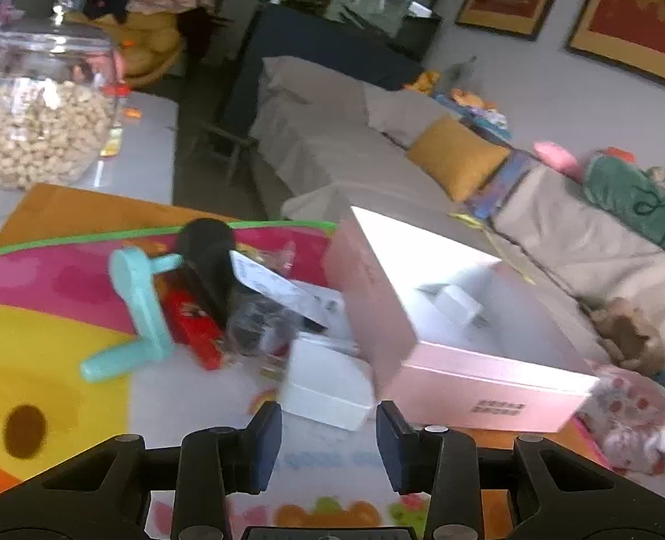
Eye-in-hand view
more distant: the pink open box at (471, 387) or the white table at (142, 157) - the white table
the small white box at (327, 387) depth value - 245 mm
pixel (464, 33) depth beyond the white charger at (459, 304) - 1672 mm
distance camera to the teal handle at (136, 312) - 232 mm
